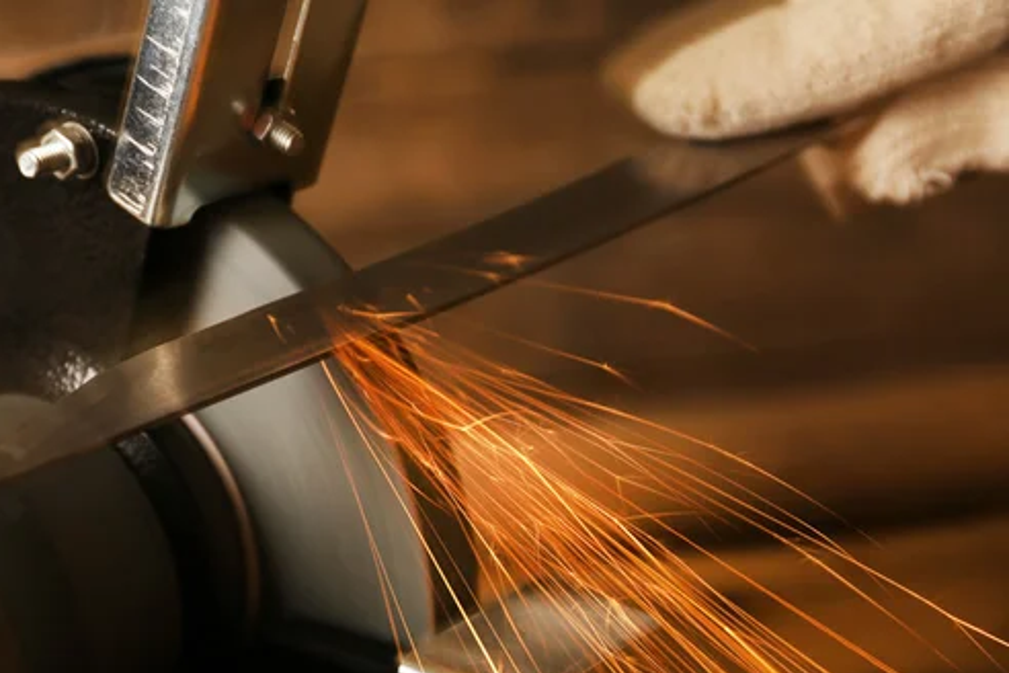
Q: how wide would u say the screw at (60, 152) is
Tell me briefly.
A: The screw at (60, 152) is roughly 13mm across.
Q: At what distance from the camera does the screw at (60, 152) appear? Tell me briefly.
A: From the viewpoint of this photo, the screw at (60, 152) is 478mm away.
